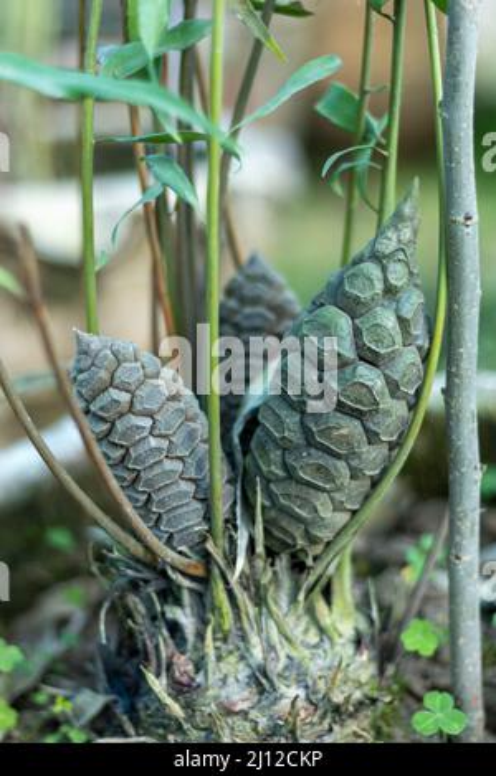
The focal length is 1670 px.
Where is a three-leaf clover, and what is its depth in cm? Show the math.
Location: (438, 715)
Edges: (414, 715), (467, 719)
Size in the image = √((467 − 414)² + (719 − 715)²) = 53 px
True size ≈ 2.2 cm
Depth = focal length × true size / size in the image = 1670 × 2.2 / 53 = 69.3 cm
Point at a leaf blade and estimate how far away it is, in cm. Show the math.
Location: (296, 85)
Edges: (235, 127), (338, 56)
Size in the image = √((338 − 235)² + (127 − 56)²) = 125 px
True size ≈ 4.4 cm
Depth = focal length × true size / size in the image = 1670 × 4.4 / 125 = 58.8 cm
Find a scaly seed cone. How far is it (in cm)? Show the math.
Location: (367, 395)
Edges: (285, 550), (414, 190)
Size in the image = √((414 − 285)² + (550 − 190)²) = 382 px
True size ≈ 14.5 cm
Depth = focal length × true size / size in the image = 1670 × 14.5 / 382 = 63.4 cm
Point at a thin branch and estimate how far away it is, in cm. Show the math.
Location: (80, 416)
Edges: (23, 228), (192, 575)
Size in the image = √((192 − 23)² + (575 − 228)²) = 386 px
True size ≈ 14.1 cm
Depth = focal length × true size / size in the image = 1670 × 14.1 / 386 = 61.0 cm
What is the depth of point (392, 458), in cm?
65.6
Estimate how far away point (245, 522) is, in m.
0.668
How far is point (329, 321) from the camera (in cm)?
62.5
